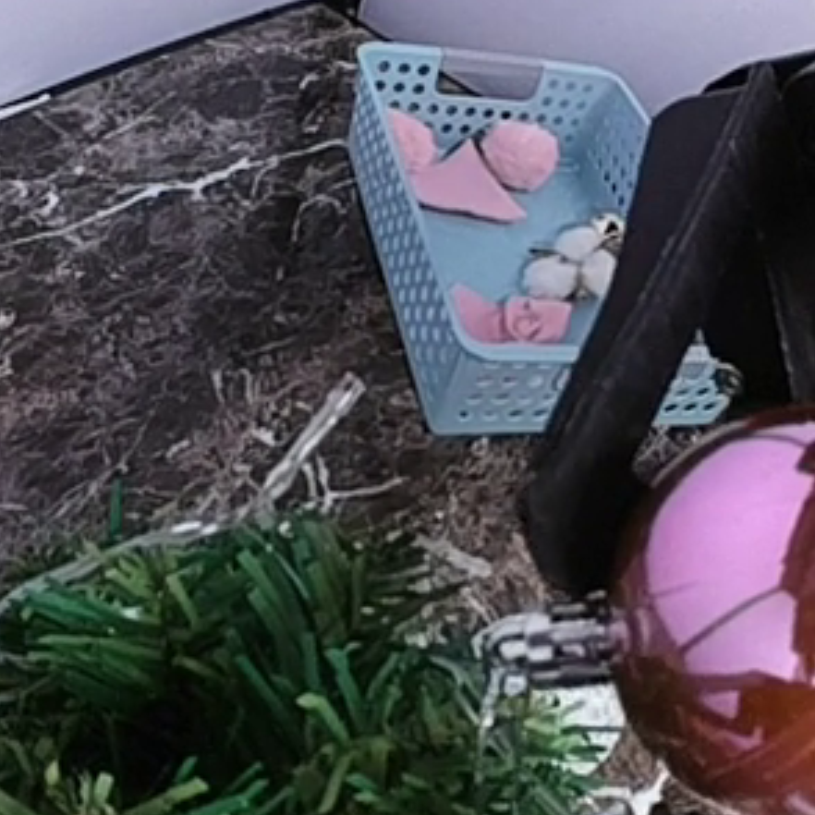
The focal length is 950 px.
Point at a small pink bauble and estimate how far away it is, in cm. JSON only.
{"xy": [522, 151], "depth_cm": 67.9}
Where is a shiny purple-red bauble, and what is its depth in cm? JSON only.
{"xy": [780, 683], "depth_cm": 8.3}
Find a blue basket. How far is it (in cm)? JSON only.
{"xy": [478, 386], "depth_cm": 49.1}
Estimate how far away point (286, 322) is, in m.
0.555
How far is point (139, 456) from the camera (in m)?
0.466
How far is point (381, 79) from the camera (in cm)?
65.2
